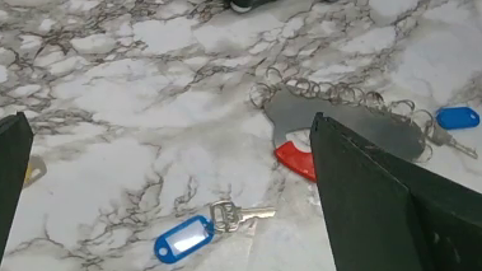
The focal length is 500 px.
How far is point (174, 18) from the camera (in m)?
0.49
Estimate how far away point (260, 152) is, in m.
0.42
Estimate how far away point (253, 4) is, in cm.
49.5
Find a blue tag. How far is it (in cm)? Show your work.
Position in the image: (193, 233)
Edge pixels: (157, 255), (211, 224)
Size in the image = √((211 − 157)² + (255 − 224)²) = 62 px
Actual size ≈ 4.7 cm
Distance = focal length × actual size ÷ size in the image = 500 × 4.7 ÷ 62 = 37.9 cm
